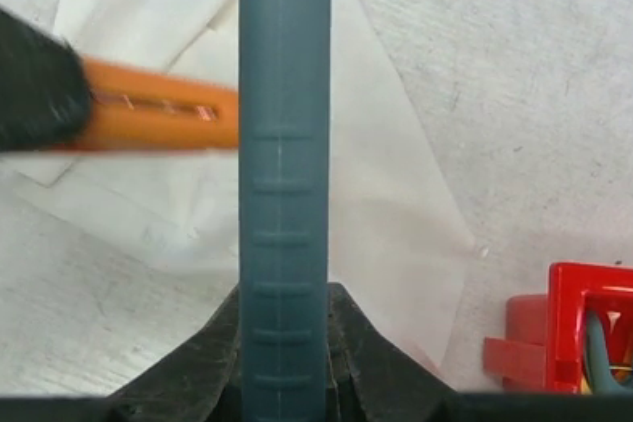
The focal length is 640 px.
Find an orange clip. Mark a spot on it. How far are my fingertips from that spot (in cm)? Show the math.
Where the fingertips would meet: pixel (280, 285), depth ≈ 14.9 cm
Orange clip: pixel (144, 110), depth ≈ 12.4 cm
Ahead = object depth - fingertip depth = 12.4 - 14.9 = -2.5 cm
Right of the fingertips ≈ -2.6 cm
Down from the fingertips ≈ -3.7 cm
Distance = sqrt(ahead^2 + right^2 + down^2) = sqrt((-2.5)^2 + (-2.6)^2 + (-3.7)^2) = 5.2 cm
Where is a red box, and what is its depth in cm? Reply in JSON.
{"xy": [538, 356], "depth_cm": 21.5}
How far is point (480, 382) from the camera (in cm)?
27.5
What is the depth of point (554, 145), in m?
0.29
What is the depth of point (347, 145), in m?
0.29
